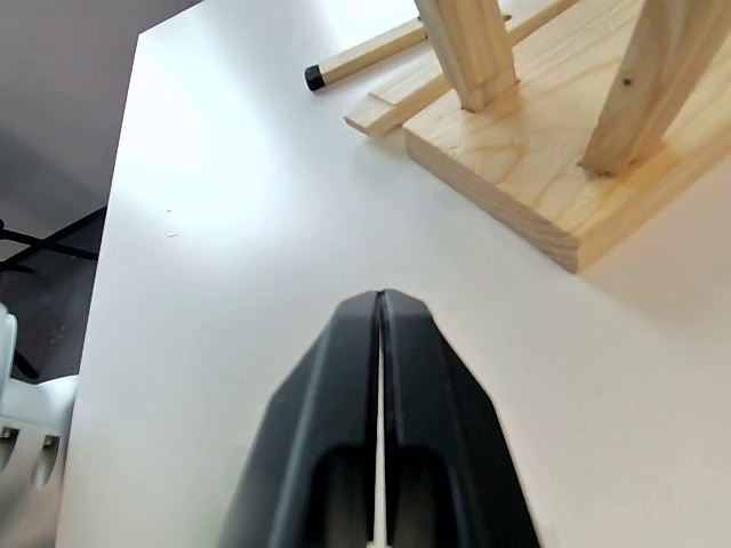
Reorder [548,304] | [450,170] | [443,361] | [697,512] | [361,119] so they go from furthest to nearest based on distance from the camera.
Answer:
[361,119] → [450,170] → [548,304] → [697,512] → [443,361]

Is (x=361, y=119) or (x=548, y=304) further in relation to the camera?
(x=361, y=119)

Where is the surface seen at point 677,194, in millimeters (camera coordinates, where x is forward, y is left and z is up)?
(160, -142, 44)

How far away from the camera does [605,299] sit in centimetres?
14.4

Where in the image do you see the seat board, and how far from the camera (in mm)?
[520,171], 169 mm

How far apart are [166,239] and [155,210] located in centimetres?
4.5

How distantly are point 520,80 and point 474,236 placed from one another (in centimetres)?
10.7

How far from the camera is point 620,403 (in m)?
0.125

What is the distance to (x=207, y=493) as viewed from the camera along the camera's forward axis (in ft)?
0.515

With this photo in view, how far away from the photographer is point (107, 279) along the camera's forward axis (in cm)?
26.1

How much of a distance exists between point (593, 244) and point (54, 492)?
28.8cm

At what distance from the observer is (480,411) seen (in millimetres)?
62

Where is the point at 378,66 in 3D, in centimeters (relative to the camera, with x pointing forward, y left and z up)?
(31.4, -0.6, 20.2)

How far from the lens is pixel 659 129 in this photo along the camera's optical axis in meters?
0.135

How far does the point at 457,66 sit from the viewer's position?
0.607 ft

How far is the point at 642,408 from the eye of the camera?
12.2 centimetres

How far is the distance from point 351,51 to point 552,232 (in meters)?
0.272

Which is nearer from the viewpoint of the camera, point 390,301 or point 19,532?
point 390,301
